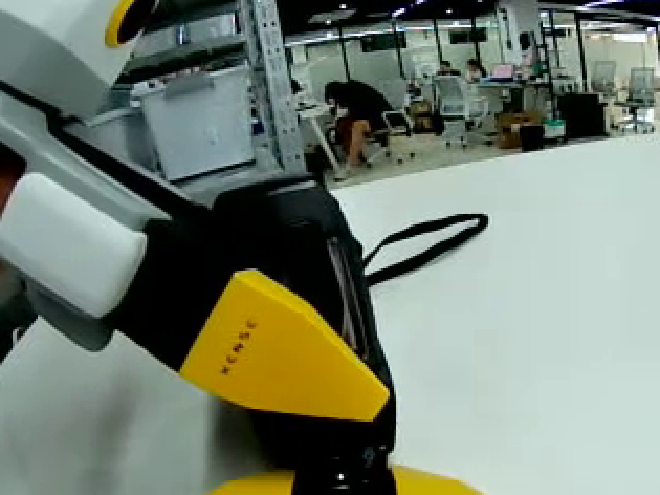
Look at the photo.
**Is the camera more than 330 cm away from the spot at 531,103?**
yes

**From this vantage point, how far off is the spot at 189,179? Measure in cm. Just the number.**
111.9

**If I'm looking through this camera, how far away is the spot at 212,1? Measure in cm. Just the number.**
119.6

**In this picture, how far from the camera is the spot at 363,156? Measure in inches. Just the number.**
164.9

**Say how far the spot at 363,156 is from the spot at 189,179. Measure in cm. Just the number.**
322.1

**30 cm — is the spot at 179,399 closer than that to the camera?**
yes

